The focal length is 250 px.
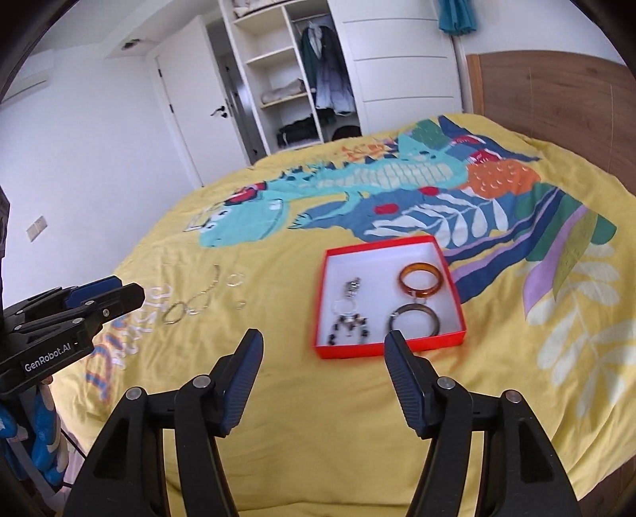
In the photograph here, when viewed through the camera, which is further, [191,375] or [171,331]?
[171,331]

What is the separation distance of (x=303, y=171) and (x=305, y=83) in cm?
91.9

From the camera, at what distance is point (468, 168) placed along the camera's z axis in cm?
60.6

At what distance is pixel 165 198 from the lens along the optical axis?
1928 mm

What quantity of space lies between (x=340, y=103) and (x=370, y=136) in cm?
44.0

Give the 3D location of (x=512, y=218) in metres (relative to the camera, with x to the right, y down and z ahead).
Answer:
(0.406, -0.113, 0.404)

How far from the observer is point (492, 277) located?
0.340m

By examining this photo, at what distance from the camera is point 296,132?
159.3cm

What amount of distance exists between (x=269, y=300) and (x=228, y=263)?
0.200 m

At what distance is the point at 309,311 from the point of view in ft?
1.329

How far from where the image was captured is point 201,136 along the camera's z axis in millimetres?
1843

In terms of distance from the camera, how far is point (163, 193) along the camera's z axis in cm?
189.5

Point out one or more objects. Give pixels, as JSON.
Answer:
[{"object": "dark bangle", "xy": [414, 319]}, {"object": "metal hoop", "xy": [174, 312]}, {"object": "orange bangle", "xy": [420, 280]}, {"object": "small clear ring", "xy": [235, 279]}, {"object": "silver chain", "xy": [202, 296]}, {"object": "red box", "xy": [451, 278]}]

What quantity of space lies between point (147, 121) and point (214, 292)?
7.679 feet

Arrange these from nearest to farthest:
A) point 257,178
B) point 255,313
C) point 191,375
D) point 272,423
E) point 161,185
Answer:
point 272,423, point 191,375, point 255,313, point 257,178, point 161,185

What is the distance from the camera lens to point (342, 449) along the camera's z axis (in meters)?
0.229

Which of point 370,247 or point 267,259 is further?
point 267,259

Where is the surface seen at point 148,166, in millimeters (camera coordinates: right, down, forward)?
(-1618, -972, 1693)
